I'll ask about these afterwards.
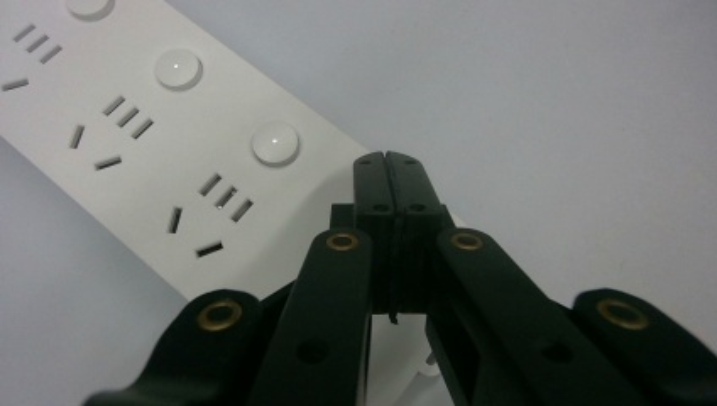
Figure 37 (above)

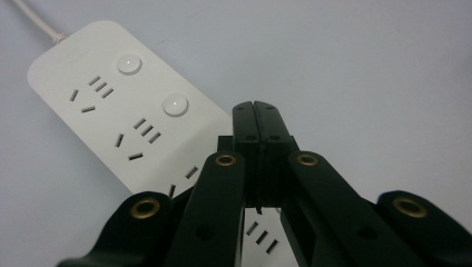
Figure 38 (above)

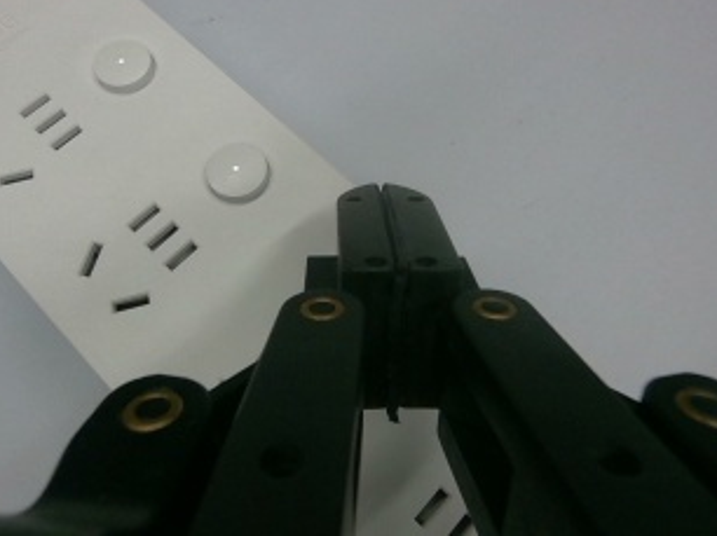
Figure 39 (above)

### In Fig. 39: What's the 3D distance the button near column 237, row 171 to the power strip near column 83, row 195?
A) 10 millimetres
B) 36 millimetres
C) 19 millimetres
B

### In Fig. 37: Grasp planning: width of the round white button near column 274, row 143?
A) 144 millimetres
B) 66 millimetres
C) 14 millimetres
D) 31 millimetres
C

